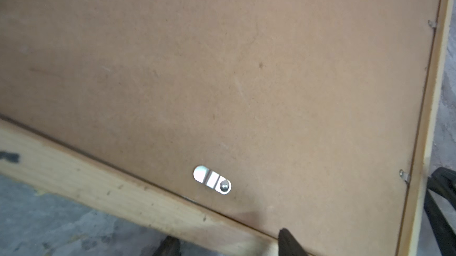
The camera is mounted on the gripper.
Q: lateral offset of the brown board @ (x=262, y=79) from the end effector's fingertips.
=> 24 millimeters right.
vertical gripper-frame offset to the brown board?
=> 68 millimeters up.
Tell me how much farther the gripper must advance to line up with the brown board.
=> Approximately 60 millimeters.
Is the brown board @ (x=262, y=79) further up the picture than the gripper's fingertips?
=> Yes.
